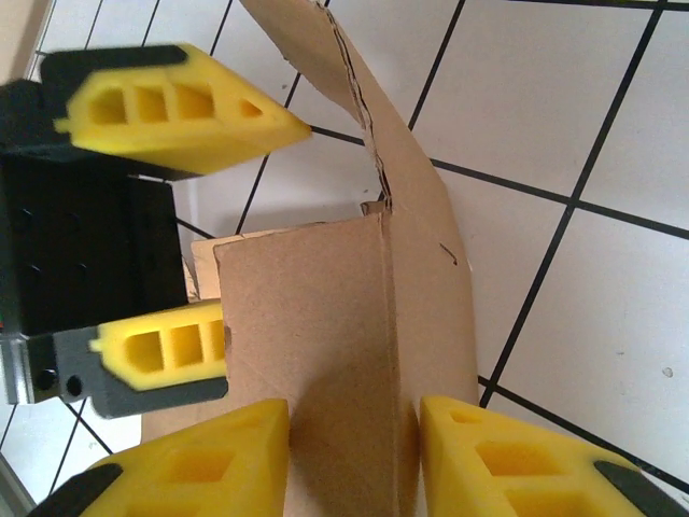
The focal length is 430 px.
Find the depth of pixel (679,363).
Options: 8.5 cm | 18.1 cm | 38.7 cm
18.1 cm
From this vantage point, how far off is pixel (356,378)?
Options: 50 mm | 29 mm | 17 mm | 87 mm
87 mm
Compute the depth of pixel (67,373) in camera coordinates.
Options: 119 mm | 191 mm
119 mm
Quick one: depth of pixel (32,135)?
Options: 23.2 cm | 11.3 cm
11.3 cm
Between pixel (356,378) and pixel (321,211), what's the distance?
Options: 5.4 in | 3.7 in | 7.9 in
7.9 in
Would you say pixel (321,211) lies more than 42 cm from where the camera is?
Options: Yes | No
No
